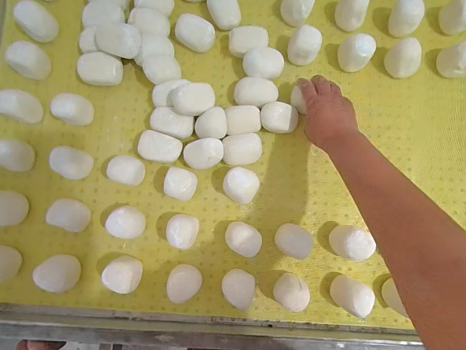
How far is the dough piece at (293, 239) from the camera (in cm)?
45.4
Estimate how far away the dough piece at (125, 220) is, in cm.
44.4
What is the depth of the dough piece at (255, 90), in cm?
48.4
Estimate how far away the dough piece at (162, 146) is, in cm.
46.4
